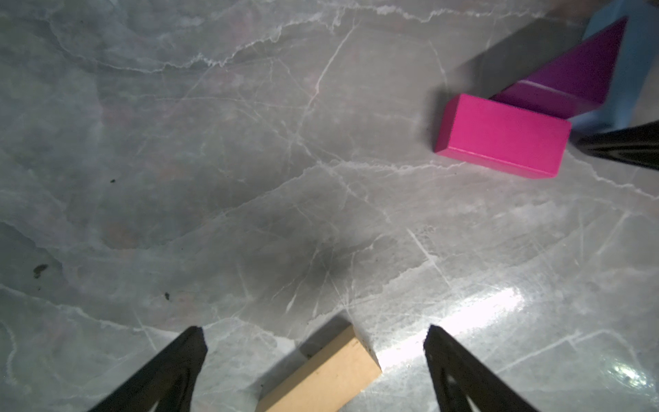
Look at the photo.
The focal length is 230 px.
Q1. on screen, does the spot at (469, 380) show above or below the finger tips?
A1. The spot at (469, 380) appears below the finger tips in the photo.

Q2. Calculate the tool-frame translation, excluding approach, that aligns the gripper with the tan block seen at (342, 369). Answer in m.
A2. The sideways and vertical offset from the gripper's axis to the tan block seen at (342, 369) is 0.011m right and 0.047m down.

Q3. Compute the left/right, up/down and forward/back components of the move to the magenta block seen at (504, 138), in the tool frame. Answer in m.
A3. Measured from the fingertips in the gripper's own frame, the magenta block seen at (504, 138) lies 0.098m right, 0.063m up and 0.063m forward.

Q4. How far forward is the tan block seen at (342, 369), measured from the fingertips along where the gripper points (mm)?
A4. It's 15mm.

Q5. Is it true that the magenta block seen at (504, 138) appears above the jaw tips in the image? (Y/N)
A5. Y.

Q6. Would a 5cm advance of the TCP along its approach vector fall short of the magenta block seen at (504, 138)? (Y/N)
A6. Y.

